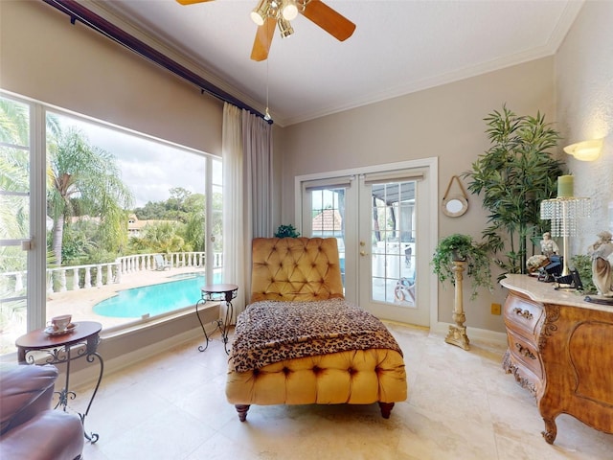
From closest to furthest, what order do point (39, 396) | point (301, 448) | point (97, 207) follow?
point (39, 396) < point (301, 448) < point (97, 207)

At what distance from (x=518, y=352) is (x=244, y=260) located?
251 centimetres

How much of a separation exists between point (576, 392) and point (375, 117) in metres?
2.87

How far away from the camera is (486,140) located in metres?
2.43

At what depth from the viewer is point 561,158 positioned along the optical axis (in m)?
2.10

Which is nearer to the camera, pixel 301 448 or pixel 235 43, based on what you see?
pixel 301 448

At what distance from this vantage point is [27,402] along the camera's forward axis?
0.77 metres

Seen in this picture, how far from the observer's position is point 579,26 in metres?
1.82

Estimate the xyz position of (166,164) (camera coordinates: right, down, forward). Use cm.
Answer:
(-140, -66, 245)

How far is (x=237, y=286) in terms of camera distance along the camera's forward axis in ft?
8.45

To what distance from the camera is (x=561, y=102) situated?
209 centimetres

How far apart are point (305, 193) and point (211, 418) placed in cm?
272

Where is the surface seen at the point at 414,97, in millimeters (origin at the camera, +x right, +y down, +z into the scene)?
(1222, -1505, 2781)

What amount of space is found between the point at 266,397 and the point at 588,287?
6.17 feet

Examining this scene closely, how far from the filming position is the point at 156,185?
7.83 ft

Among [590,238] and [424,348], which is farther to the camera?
[424,348]

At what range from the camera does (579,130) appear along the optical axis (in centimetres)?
182

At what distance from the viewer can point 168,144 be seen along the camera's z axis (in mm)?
2373

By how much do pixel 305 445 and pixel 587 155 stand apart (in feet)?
8.05

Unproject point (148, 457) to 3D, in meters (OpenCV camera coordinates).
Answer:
(-0.78, 1.12, 1.21)

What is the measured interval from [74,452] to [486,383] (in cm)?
231

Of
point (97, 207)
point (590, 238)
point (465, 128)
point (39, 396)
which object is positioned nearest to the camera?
point (39, 396)

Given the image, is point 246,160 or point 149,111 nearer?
point 149,111
